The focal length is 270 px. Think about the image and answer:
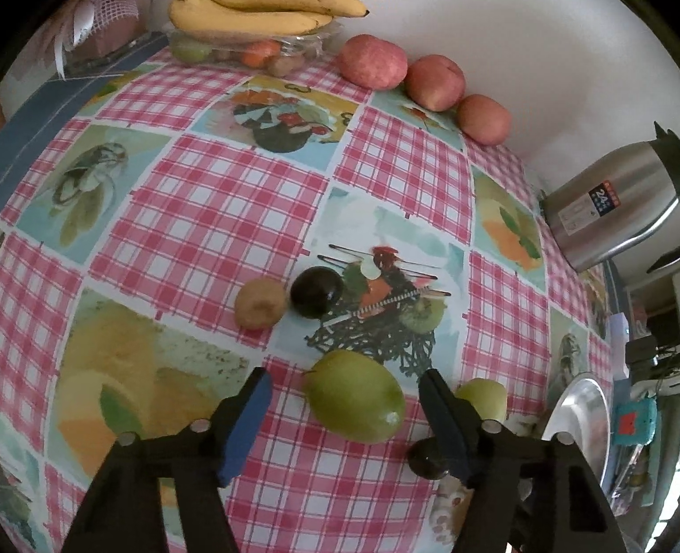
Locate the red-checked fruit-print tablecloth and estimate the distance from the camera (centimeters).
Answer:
[249, 208], 16.0 centimeters

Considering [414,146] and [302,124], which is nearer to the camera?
[302,124]

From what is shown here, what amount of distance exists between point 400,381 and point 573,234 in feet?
1.06

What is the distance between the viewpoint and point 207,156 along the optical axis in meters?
0.16

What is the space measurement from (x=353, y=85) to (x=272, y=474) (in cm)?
35.7

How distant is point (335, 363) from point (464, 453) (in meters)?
0.07

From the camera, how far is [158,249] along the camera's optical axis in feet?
0.44

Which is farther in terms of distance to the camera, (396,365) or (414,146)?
(414,146)

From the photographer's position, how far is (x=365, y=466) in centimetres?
12.4

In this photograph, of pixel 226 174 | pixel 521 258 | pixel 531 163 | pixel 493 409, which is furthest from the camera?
pixel 531 163

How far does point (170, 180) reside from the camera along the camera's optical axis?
5.89 inches

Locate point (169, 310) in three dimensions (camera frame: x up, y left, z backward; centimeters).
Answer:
(-1.6, 9.1, -12.4)

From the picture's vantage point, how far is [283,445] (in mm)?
117

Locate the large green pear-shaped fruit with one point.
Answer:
(356, 399)

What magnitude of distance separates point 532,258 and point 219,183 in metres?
0.30

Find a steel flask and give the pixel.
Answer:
[622, 205]

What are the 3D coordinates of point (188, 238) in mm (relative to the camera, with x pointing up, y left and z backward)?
(24, 89, -141)

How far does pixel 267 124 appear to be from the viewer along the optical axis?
18.9 centimetres

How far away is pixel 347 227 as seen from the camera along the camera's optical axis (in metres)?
0.18

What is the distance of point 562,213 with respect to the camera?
10.75 inches
